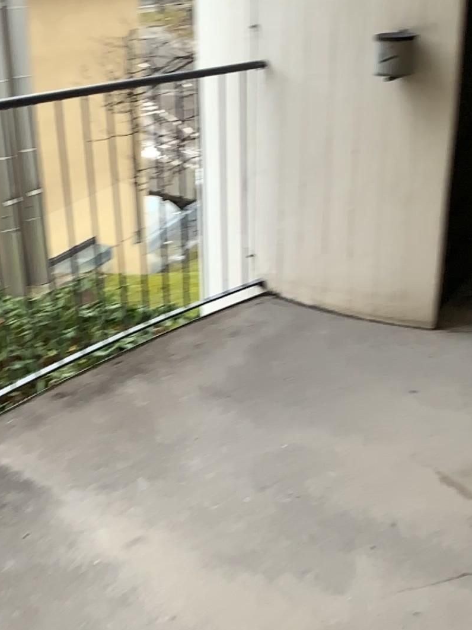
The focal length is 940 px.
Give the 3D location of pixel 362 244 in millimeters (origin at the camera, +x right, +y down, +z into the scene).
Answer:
(527, -291, 4001)

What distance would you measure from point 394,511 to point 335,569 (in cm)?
35

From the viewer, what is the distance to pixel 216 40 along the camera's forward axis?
4.36m

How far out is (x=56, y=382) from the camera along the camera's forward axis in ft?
11.3

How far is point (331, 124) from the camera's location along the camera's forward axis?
12.9 ft

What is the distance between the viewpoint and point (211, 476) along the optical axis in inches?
110

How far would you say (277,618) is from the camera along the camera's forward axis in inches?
85.3

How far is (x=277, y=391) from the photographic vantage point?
3.40 m

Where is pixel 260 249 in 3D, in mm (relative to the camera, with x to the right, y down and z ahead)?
(110, -298, 4350)

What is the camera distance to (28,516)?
2590 mm

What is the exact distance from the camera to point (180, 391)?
3400mm

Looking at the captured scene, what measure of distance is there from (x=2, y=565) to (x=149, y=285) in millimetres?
1774

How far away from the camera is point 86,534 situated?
2501 millimetres

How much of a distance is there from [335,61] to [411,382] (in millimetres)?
1324

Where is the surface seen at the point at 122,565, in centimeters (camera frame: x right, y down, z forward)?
(-29, 64, 236)
